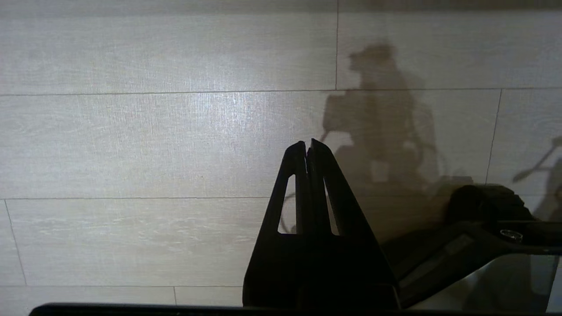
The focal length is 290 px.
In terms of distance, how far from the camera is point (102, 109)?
0.516 meters

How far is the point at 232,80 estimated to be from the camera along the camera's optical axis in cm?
49.9

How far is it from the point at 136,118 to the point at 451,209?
0.603 meters

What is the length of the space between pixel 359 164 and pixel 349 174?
0.083 feet

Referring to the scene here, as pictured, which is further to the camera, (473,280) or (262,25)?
(262,25)

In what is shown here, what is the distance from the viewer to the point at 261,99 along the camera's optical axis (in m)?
0.506

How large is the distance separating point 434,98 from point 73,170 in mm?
683

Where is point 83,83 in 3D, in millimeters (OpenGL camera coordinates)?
(-354, 141, -505)

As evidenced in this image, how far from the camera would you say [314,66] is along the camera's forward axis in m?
0.490

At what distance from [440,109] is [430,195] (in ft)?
0.534

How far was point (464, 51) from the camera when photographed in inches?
18.78

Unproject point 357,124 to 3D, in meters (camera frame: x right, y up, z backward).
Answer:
(0.136, 0.067, -0.512)

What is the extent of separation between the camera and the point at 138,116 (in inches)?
20.36

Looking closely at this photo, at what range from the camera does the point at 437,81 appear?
1.606 feet

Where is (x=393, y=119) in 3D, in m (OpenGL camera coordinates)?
(0.199, 0.076, -0.508)

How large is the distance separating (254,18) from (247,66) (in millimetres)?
79

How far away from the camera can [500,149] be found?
0.515 m

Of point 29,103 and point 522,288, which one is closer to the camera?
point 522,288

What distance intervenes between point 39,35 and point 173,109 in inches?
10.07

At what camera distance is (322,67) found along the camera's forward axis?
490 millimetres
